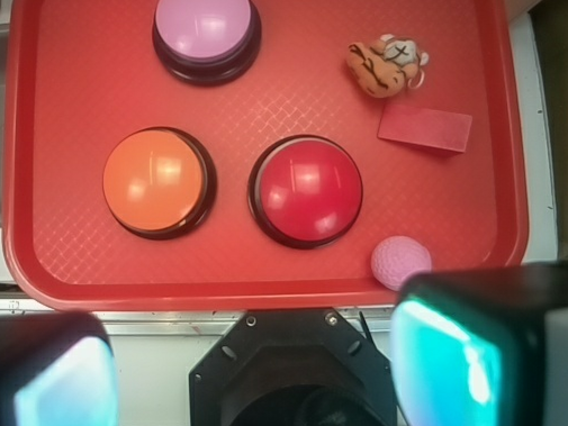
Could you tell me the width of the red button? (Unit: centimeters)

8.3 centimetres

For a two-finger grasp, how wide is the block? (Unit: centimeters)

3.3 centimetres

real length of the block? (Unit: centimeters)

7.3 centimetres

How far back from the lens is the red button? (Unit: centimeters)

27.0 centimetres

